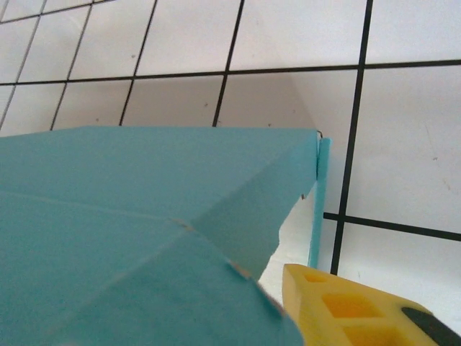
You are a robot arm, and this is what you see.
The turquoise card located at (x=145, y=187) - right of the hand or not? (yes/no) no
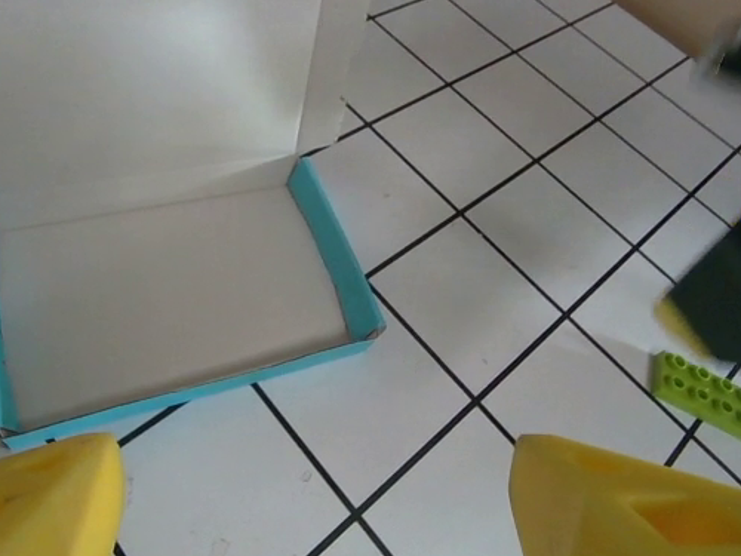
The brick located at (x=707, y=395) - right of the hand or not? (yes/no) yes
